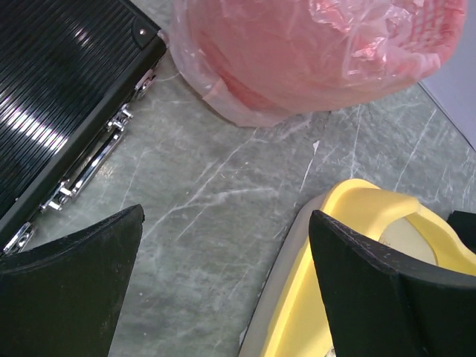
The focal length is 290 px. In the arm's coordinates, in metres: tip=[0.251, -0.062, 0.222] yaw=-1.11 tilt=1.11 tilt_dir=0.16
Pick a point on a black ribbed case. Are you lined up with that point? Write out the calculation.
Black ribbed case: at (67, 97)
Going straight down, the gripper lands at: (136, 217)
Gap right in the image ≈ -0.078 m
Gap up in the image ≈ 0.101 m
Image right, in the arm's axes = (cos(yaw), sin(yaw)) = (cos(-1.11), sin(-1.11)) = (0.445, -0.896)
Image up, in the arm's axes = (-sin(yaw), cos(yaw)) = (0.896, 0.445)
Move = gap right × image right + gap up × image up = -0.078 × (0.445, -0.896) + 0.101 × (0.896, 0.445) = (0.056, 0.115) m
Target = tip + move = (0.251, -0.062) + (0.056, 0.115) = (0.307, 0.053) m
Length of the move = √(0.056² + 0.115²) = 0.128 m
Lined up (within 0.02 m)? 0.128 ≥ 0.02, so no
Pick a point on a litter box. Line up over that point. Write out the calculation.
Litter box: at (364, 204)
Going straight down, the gripper lands at: (136, 217)
Gap right in the image ≈ 0.226 m
Gap up in the image ≈ 0.019 m
Image right, in the arm's axes = (cos(yaw), sin(yaw)) = (cos(-1.11), sin(-1.11)) = (0.445, -0.896)
Image up, in the arm's axes = (-sin(yaw), cos(yaw)) = (0.896, 0.445)
Move = gap right × image right + gap up × image up = 0.226 × (0.445, -0.896) + 0.019 × (0.896, 0.445) = (0.118, -0.194) m
Target = tip + move = (0.251, -0.062) + (0.118, -0.194) = (0.369, -0.256) m
Length of the move = √(0.118² + (-0.194)²) = 0.227 m
Lined up before moving (within 0.02 m)? 0.227 ≥ 0.02, so no
